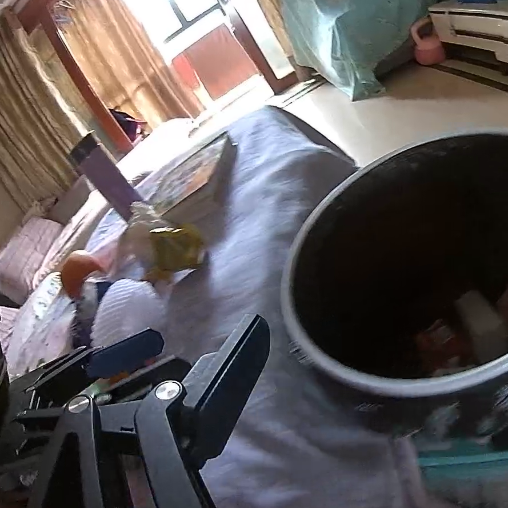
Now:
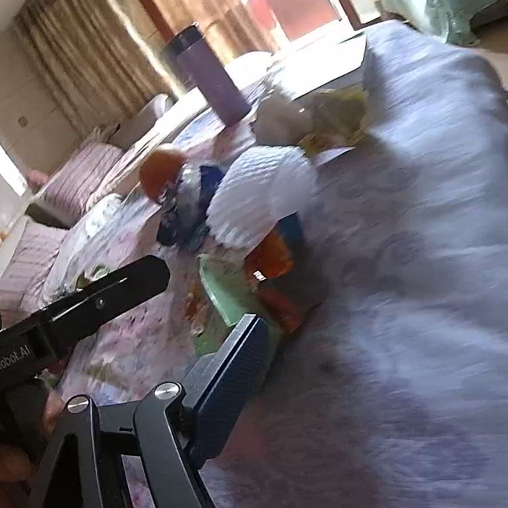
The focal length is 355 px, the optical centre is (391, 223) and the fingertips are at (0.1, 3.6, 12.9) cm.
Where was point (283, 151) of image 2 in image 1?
[132, 288]
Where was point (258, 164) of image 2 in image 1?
[116, 301]
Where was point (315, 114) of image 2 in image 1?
[157, 248]
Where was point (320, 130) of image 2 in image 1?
[163, 261]
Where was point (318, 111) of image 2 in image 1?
[159, 245]
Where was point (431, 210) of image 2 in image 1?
[219, 342]
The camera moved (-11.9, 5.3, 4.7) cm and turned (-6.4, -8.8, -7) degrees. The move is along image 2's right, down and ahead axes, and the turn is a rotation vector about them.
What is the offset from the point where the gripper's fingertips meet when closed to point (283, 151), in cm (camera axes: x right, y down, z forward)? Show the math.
Match in image 1: (132, 288)
Lens distortion: too large to triangulate
Estimated depth ≈ 24.2 cm
Right of the camera ≈ -7.7 cm
Down from the camera ≈ -5.2 cm
Offset = (right, down, depth) - fingertips = (-7.7, -5.2, 24.2) - (0.1, 3.6, 12.9) = (-7.8, -8.8, 11.3) cm
Between the fingers? no
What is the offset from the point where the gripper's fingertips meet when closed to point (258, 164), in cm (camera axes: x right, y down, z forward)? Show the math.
Match in image 1: (116, 301)
Lens distortion: too large to triangulate
Estimated depth ≈ 23.4 cm
Right of the camera ≈ -9.3 cm
Down from the camera ≈ -4.2 cm
Offset = (right, down, depth) - fingertips = (-9.3, -4.2, 23.4) - (0.1, 3.6, 12.9) = (-9.4, -7.8, 10.5) cm
Between the fingers? no
